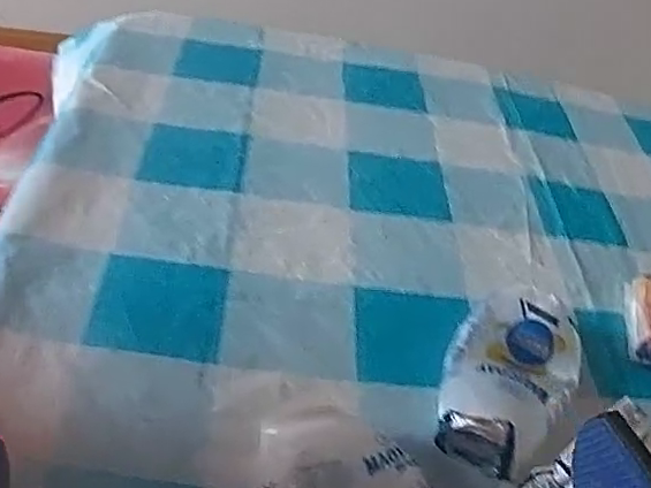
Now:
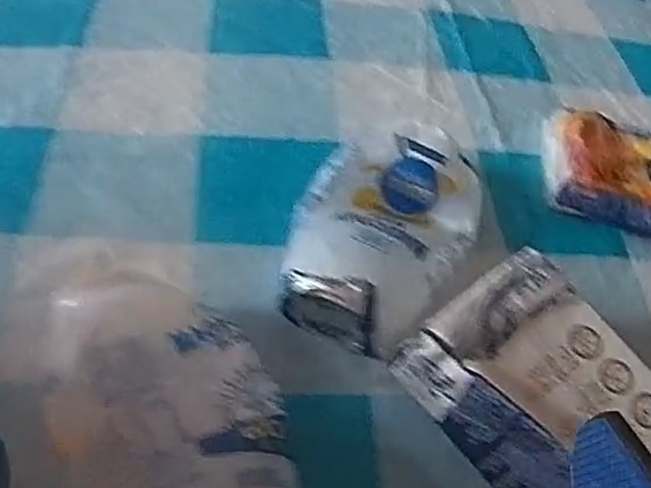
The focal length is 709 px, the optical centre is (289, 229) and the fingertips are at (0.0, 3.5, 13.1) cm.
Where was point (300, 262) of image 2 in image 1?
[455, 404]
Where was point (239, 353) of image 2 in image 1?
[412, 475]
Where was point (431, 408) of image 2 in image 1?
out of view
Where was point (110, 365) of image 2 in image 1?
[316, 481]
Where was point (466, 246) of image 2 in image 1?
[572, 392]
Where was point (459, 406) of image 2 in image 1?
out of view
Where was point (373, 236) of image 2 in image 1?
[509, 385]
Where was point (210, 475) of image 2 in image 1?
out of view
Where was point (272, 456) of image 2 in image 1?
out of view
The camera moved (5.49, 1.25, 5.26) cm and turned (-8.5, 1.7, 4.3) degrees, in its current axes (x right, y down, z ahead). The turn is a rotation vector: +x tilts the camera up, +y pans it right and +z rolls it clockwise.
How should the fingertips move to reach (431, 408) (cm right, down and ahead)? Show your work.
Same point in image 1: out of view, so can't triangulate
Depth ≈ 20.0 cm
Right of the camera ≈ 4.2 cm
Down from the camera ≈ 5.2 cm
Offset = (right, down, depth) - fingertips = (4.2, 5.2, 20.0) - (0.0, 3.5, 13.1) = (4.2, 1.7, 6.9) cm
Would closing now pinch that exact spot? no
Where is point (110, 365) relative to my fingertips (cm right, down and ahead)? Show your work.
Same point in image 1: (316, 481)
Lens distortion: small
With the camera's turn undone = (316, 481) rotated by (8.5, -1.7, -4.3) degrees = (308, 366)
Shift in x = 308 - 110 = 198 px
Pixels from centre = 308 - 289 = 19 px
Depth = (focal length × move right - pixels from centre × move ahead) / shift = (709 × 5.49 - 19 × 5.26) / 198 = (3892.41 - 99.94) / 198 = 3792.47 / 198 = 19.2 cm
Right of the camera ≈ -5.0 cm
Down from the camera ≈ 3.8 cm
Offset = (right, down, depth) - fingertips = (-5.0, 3.8, 19.2) - (0.0, 3.5, 13.1) = (-5.0, 0.3, 6.1) cm
Would closing now pinch that exact spot? no
